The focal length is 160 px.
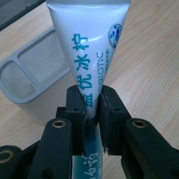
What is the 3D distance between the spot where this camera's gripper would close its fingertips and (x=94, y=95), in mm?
24

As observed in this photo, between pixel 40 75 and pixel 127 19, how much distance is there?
0.263 meters

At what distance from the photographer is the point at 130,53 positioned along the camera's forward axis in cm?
35.4

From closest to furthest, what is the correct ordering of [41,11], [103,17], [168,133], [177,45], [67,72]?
[103,17], [67,72], [168,133], [177,45], [41,11]

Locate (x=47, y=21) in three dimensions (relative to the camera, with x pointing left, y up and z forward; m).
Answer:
(0.109, 0.173, 0.404)

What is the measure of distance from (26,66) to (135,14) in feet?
1.012

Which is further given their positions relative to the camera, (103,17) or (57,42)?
(57,42)

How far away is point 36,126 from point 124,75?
0.638 ft

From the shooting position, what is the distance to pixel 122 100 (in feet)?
0.991

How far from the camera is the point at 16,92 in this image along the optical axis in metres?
0.225

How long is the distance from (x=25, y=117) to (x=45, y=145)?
254mm

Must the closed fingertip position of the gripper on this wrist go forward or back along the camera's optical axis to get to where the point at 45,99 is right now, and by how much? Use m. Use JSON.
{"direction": "forward", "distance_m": 0.094}

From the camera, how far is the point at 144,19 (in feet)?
1.313

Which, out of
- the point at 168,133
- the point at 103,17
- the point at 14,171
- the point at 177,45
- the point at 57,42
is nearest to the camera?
the point at 14,171

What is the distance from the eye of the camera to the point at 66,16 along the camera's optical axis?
0.069 meters

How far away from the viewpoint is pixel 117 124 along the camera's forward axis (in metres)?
0.079

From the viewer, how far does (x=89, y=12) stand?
6.9 centimetres

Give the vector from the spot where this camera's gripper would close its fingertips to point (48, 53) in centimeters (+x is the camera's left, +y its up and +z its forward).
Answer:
(6.5, 6.5, 14.4)

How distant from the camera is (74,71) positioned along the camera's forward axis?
0.266 feet

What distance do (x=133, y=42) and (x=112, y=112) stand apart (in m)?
0.324

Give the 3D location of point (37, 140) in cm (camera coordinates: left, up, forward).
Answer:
(9.0, -8.7, 26.8)

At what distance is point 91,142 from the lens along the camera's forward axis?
0.324 feet

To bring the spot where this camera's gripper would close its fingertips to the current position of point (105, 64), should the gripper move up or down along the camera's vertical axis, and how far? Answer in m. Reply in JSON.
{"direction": "up", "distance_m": 0.019}

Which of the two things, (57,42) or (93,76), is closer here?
(93,76)

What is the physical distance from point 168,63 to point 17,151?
1.137 feet

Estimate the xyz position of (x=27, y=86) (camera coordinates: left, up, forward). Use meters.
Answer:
(0.099, 0.005, 0.247)

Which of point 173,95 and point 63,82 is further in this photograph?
point 173,95
